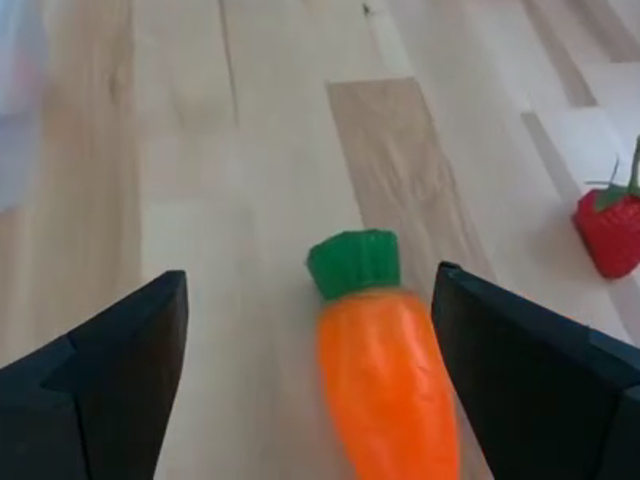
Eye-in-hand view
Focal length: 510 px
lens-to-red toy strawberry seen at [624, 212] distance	7.4 in
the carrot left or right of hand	Right
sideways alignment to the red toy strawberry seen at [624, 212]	4.9 in right
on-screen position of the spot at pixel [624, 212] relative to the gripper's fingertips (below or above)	Above
